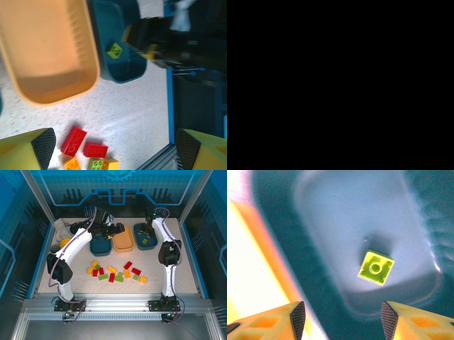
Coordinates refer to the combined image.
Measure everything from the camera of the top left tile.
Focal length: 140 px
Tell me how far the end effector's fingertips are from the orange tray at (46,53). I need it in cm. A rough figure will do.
27 centimetres
